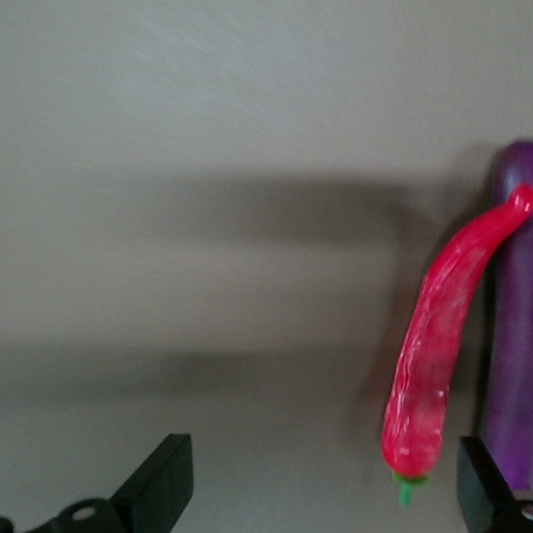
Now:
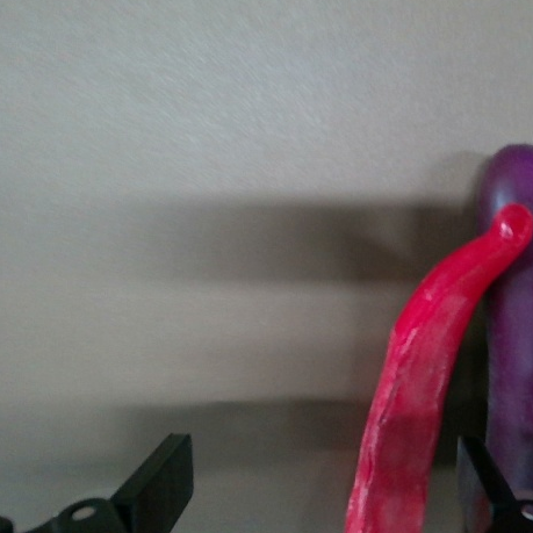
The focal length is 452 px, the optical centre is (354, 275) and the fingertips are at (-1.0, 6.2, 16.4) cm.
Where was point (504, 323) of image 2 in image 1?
[510, 270]
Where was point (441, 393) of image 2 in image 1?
[461, 323]
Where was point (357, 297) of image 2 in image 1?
[398, 252]
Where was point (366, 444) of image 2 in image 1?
[402, 360]
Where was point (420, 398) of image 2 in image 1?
[446, 326]
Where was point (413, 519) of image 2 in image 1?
[438, 416]
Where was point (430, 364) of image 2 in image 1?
[454, 300]
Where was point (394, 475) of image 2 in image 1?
[424, 384]
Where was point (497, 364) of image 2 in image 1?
[503, 300]
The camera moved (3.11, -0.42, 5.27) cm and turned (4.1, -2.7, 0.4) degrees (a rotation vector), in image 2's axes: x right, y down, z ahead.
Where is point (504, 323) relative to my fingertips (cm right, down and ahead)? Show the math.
Same point in image 1: (510, 270)
Lens distortion: small
Without the rotation = (510, 270) rotated by (-4.1, 2.7, -0.4) degrees = (535, 301)
Shift in x = 535 − 504 = 31 px
Pixels from centre = 535 − 354 = 181 px
Depth = (focal length × move right − pixels from centre × move ahead) / shift = (452 × 3.11 − 181 × 5.27) / 31 = (1405.72 − 953.87) / 31 = 451.85 / 31 = 14.6 cm
Right of the camera = (x − centre x) × depth / focal length = (504 − 354) × 14.6 / 452 = 4.8 cm
Down from the camera = (y − centre y) × depth / focal length = (323 − 275) × 14.6 / 452 = 1.6 cm
Offset = (right, down, depth) − fingertips = (4.8, 1.6, 14.6) − (-1.0, 6.2, 16.4) = (5.8, -4.6, -1.8) cm
Between the fingers? no
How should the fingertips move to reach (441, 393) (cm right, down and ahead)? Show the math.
Same point in image 1: (461, 323)
Lens distortion: small
Without the rotation = (461, 323) rotated by (-4.1, 2.7, -0.4) degrees = (485, 356)
Shift in x = 485 − 441 = 44 px
Pixels from centre = 485 − 354 = 131 px
Depth = (focal length × move right − pixels from centre × move ahead) / shift = (452 × 3.11 − 131 × 5.27) / 44 = (1405.72 − 690.37) / 44 = 715.35 / 44 = 16.3 cm
Right of the camera = (x − centre x) × depth / focal length = (441 − 354) × 16.3 / 452 = 3.1 cm
Down from the camera = (y − centre y) × depth / focal length = (393 − 275) × 16.3 / 452 = 4.3 cm
Offset = (right, down, depth) − fingertips = (3.1, 4.3, 16.3) − (-1.0, 6.2, 16.4) = (4.1, -1.9, -0.1) cm
Between the fingers? no
